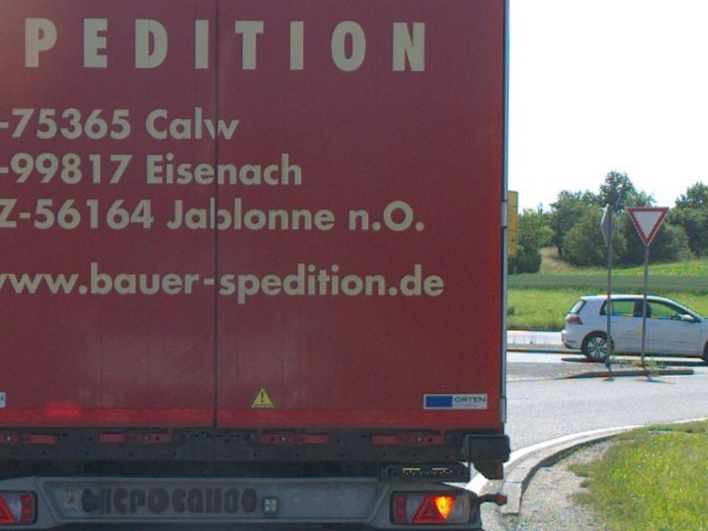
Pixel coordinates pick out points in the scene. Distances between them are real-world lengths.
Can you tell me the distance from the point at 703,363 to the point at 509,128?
27.4 metres

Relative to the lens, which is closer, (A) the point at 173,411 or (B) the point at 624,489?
(A) the point at 173,411

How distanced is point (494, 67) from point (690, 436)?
439 inches

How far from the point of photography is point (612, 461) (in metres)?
14.1

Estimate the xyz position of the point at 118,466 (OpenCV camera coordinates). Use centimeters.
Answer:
(-137, 111, 841)

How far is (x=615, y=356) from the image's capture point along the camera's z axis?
3043cm

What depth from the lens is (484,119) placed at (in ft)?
21.0

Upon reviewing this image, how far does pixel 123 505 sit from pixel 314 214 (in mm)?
1484

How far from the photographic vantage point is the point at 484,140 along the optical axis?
6.42 m

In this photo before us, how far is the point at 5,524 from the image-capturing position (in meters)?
6.28

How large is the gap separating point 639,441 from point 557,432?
1.11m

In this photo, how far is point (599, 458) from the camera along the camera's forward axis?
14568mm

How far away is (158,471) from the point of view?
839cm

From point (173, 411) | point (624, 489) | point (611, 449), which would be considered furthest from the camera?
point (611, 449)

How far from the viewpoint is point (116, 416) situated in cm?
618

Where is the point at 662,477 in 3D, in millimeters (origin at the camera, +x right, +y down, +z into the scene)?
(2737, 1798, 13340)

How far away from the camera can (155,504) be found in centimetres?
643

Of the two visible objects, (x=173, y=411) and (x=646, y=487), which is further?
(x=646, y=487)

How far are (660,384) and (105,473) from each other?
20.6m

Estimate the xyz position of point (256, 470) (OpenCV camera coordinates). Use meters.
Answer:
(-0.62, 1.24, 9.25)

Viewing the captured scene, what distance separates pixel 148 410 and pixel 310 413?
0.70m

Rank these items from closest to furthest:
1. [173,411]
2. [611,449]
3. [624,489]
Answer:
[173,411]
[624,489]
[611,449]
